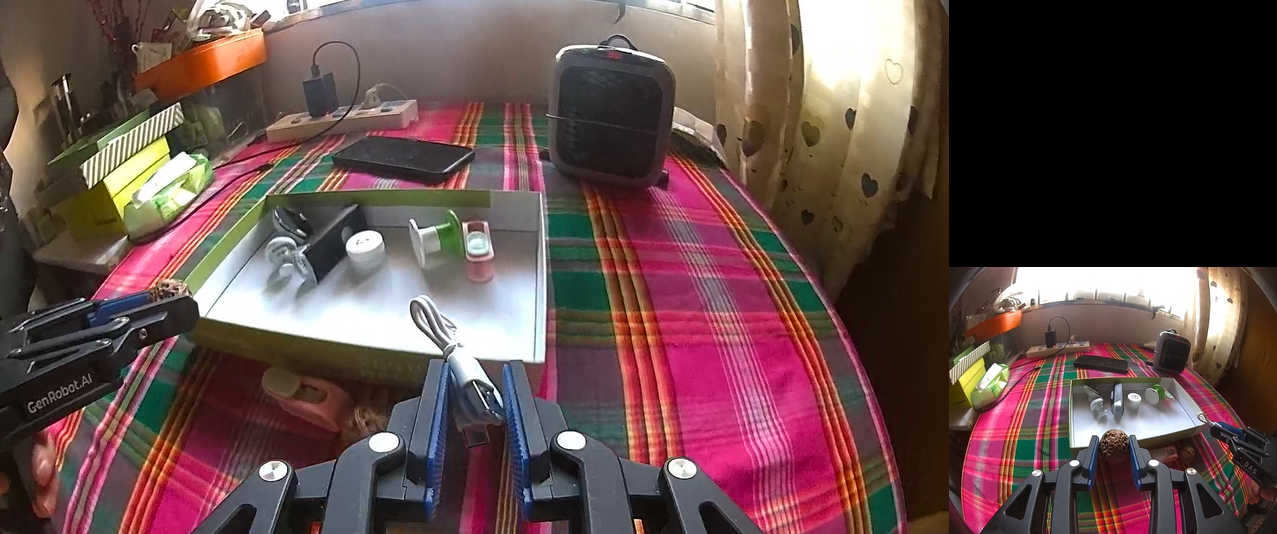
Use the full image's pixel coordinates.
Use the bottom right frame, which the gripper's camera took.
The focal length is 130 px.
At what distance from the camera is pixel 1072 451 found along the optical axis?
0.136m

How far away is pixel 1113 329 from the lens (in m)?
0.535

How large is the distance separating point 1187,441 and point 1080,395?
22.7 cm

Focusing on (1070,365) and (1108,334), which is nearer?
(1070,365)

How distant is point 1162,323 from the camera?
1.804 feet

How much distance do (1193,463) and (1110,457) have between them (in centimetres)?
15.7

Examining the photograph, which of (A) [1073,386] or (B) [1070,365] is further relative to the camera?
(B) [1070,365]

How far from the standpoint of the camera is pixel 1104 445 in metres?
0.107

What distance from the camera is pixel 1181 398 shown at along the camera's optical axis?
0.261 meters

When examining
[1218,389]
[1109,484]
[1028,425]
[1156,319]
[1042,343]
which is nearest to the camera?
[1109,484]

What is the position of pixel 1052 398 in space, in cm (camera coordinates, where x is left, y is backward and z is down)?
(12.3, -23.9, -1.6)

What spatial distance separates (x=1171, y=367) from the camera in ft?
1.194

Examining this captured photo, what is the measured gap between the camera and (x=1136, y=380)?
0.873 feet

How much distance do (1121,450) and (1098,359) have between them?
0.324 meters

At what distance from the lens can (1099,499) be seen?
122 millimetres

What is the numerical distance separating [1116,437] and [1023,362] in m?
0.460

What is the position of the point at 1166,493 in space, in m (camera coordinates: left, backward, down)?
(-0.027, -0.048, 0.043)
